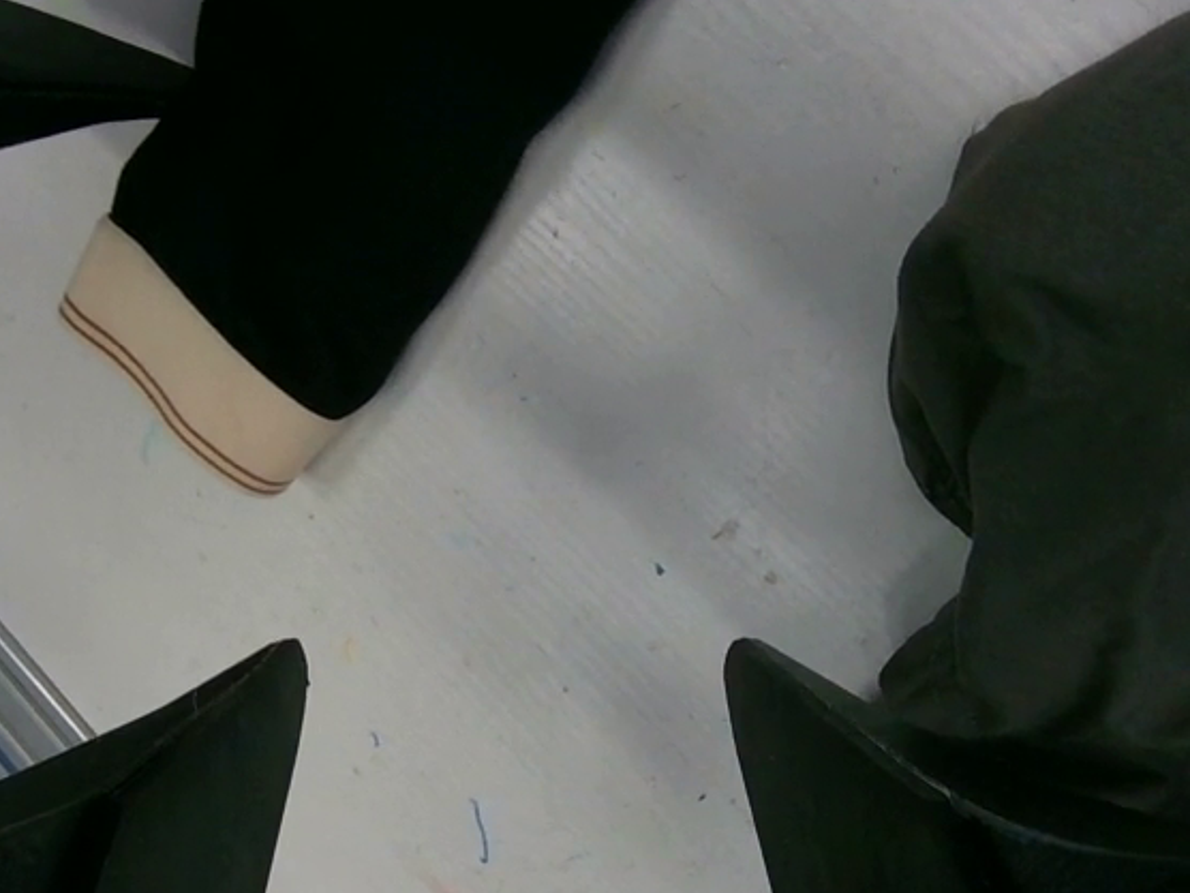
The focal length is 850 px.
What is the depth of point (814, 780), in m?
0.11
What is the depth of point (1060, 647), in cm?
14.7
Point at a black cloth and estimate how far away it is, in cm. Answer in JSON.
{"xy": [317, 191], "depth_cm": 19.7}
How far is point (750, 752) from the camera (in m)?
0.13
